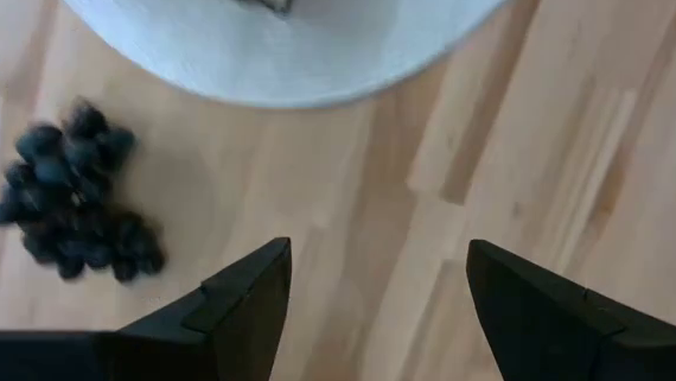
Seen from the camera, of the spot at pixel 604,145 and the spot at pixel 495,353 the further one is the spot at pixel 604,145.
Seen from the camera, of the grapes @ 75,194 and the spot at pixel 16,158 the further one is the spot at pixel 16,158.
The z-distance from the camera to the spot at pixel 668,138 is 25.8 cm.
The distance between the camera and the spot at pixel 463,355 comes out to 29.1 cm.
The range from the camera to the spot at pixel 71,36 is 26.8 cm.
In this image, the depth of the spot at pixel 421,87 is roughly 26.2 cm.
